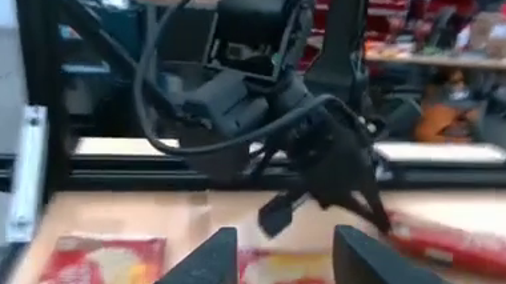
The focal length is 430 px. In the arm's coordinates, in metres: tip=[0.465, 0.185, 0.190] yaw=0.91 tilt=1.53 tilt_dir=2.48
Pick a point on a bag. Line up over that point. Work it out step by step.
Bag: at (474, 247)
Where the gripper would land: below the picture
Offset right in the picture ≈ 0.230 m
Offset up in the picture ≈ 0.279 m
Picture right, in the arm's axes = (cos(yaw), sin(yaw)) = (cos(0.91), sin(0.91)) = (0.614, 0.790)
Picture up, in the arm's axes = (-sin(yaw), cos(yaw)) = (-0.790, 0.614)
Move = offset right × picture right + offset up × picture up = 0.230 × (0.614, 0.790) + 0.279 × (-0.790, 0.614) = (-0.079, 0.353) m
Goal = tip + move = (0.465, 0.185) + (-0.079, 0.353) = (0.386, 0.538) m
Distance to move = √((-0.079)² + 0.353²) = 0.362 m
Already lined up (within 0.02 m)? 0.362 ≥ 0.02, so no
